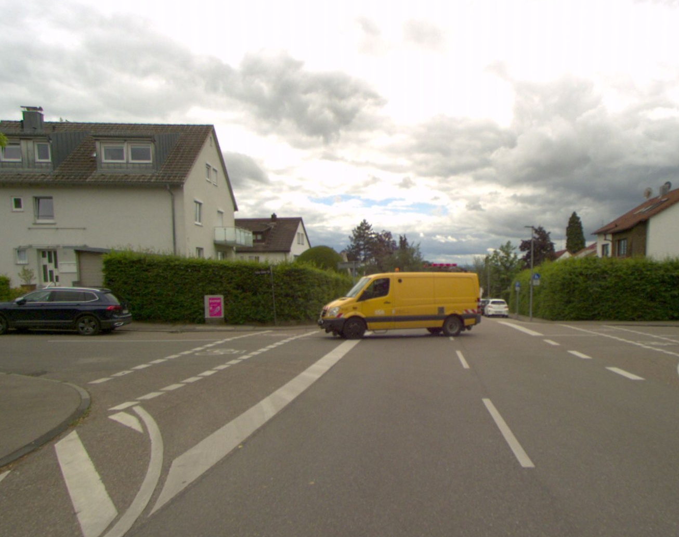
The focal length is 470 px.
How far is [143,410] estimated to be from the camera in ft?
26.4

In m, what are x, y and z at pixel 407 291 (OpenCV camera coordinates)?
(2.54, 0.84, 16.69)

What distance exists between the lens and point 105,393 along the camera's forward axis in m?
9.77

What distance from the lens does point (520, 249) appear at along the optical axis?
7458cm

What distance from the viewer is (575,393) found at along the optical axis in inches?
309

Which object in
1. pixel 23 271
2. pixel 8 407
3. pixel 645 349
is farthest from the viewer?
pixel 23 271

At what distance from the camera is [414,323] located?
16374mm

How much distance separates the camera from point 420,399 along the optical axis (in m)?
8.04

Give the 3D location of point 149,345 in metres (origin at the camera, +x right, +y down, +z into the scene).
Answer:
(-5.89, 2.55, 16.16)

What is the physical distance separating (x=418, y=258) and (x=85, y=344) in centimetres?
5033

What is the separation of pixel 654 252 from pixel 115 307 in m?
32.8

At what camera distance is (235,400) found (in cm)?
843

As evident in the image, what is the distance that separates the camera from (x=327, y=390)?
8.82m

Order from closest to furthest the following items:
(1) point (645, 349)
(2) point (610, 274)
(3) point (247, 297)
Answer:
(1) point (645, 349), (3) point (247, 297), (2) point (610, 274)

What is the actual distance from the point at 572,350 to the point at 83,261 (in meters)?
21.9

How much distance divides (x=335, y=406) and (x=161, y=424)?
2.49m

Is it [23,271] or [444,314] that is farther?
[23,271]

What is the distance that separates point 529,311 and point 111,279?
1085 inches

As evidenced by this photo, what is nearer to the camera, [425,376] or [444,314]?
[425,376]

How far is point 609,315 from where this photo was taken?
24213mm

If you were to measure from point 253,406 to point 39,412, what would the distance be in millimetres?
3393

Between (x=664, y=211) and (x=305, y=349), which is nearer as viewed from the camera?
(x=305, y=349)

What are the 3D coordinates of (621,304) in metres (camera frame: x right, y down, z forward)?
(15.51, 1.93, 23.76)
